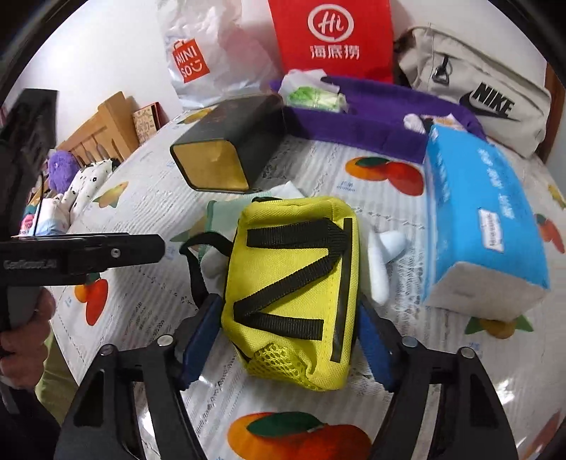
distance from camera to the surface at (x=246, y=114): 181 mm
depth to the surface at (x=139, y=218): 214 mm
camera-to-surface at (x=392, y=346) distance: 68 mm
less depth (the surface at (x=287, y=59) vs the surface at (x=330, y=165)): the surface at (x=330, y=165)
proximity winner the surface at (x=237, y=343) vs the surface at (x=200, y=239): the surface at (x=237, y=343)
